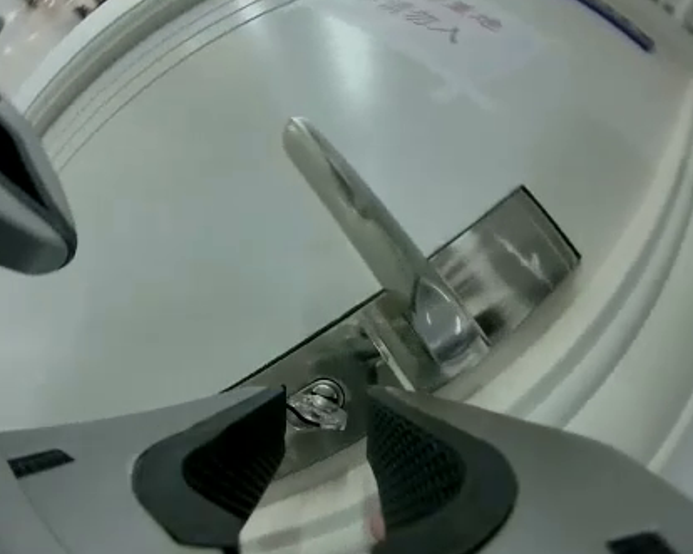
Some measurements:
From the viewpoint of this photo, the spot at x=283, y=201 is 18.0 cm away.
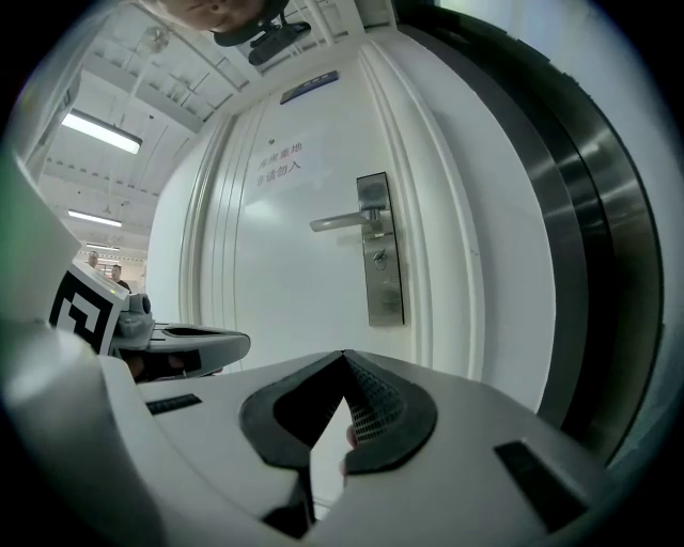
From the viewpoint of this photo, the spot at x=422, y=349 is 25.3 cm away.
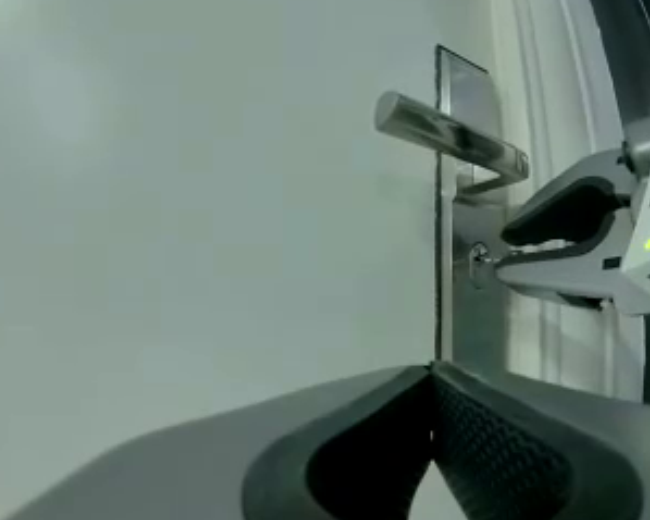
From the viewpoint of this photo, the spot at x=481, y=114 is 25.9 cm away.
